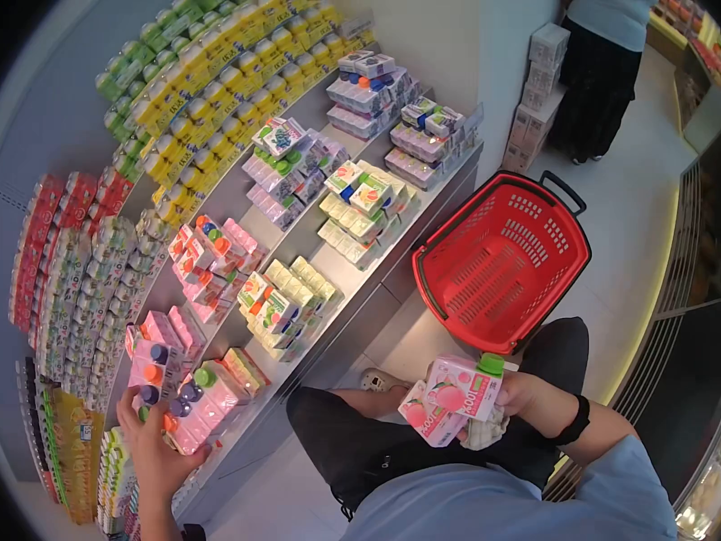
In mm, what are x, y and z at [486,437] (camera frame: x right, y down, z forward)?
(138, 186, 246)

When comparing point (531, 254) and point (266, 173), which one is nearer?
point (266, 173)

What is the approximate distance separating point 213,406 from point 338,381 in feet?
2.557

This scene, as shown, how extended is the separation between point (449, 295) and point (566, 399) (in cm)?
74.9

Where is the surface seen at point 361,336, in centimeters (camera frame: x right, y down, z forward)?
(0.1, 24.3, 101.4)

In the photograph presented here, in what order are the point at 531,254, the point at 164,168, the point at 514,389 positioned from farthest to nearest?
the point at 531,254, the point at 164,168, the point at 514,389

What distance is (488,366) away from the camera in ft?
0.766

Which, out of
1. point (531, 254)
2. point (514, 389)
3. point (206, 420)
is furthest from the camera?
point (531, 254)

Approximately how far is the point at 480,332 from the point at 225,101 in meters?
1.030

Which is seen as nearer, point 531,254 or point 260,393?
point 260,393

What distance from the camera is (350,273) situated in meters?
0.645

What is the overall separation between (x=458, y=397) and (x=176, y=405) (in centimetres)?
34.9

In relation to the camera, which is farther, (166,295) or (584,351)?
(166,295)

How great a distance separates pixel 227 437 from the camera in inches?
24.20

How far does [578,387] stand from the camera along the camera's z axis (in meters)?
0.421

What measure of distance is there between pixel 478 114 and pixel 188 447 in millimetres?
865

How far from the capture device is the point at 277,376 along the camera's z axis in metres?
0.625

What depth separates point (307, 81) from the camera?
20.96 inches

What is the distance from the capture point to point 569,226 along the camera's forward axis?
24.90 inches

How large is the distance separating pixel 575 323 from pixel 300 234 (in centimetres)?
68.0

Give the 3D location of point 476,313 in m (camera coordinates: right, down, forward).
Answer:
(0.437, 0.161, 0.976)

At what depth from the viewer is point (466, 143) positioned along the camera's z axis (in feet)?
2.124

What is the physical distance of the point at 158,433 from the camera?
0.249 meters
